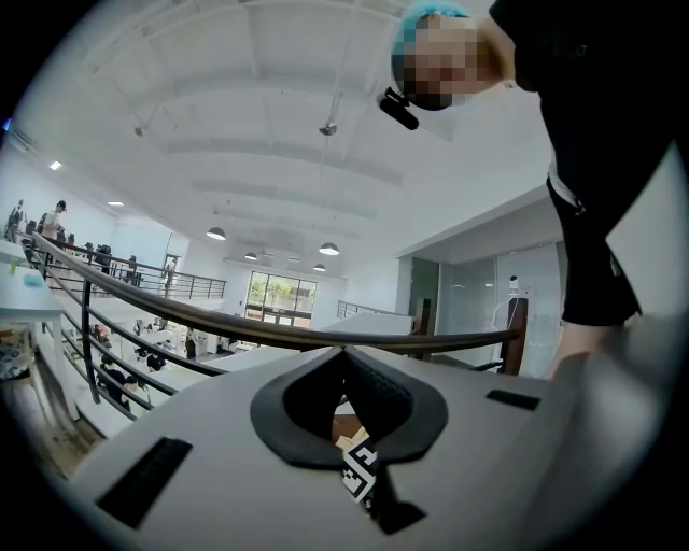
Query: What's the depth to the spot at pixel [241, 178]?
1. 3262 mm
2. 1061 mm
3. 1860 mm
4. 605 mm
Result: 1
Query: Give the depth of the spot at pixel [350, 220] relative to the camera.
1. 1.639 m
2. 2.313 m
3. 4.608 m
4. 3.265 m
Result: 3
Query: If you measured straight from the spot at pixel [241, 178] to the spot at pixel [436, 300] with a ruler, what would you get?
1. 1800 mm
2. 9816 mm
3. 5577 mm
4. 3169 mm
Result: 3
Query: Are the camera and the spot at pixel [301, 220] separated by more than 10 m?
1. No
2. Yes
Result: 1
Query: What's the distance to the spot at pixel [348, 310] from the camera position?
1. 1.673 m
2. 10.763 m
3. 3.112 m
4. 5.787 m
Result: 4
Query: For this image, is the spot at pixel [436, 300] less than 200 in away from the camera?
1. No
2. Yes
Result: 2
